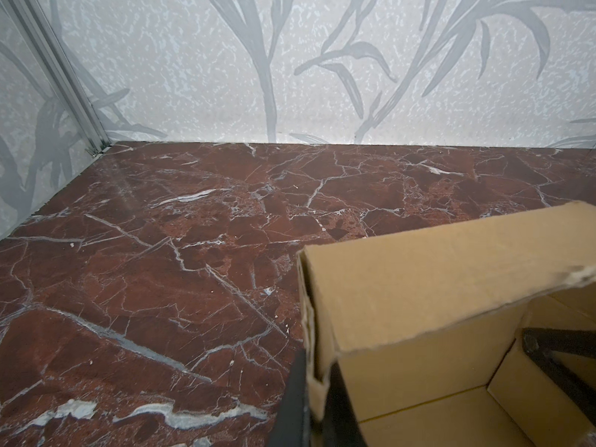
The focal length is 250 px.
Report the depth value at the surface at (x=565, y=338). Report lengths in centimetres. Return JSON. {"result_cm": 13}
How far does the surface at (x=314, y=280) lie from the point of view of this shot, in centimetres? Return JSON. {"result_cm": 8}
Distance of the surface at (x=244, y=383) from the lens, in centimetres? Return JSON. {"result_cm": 24}
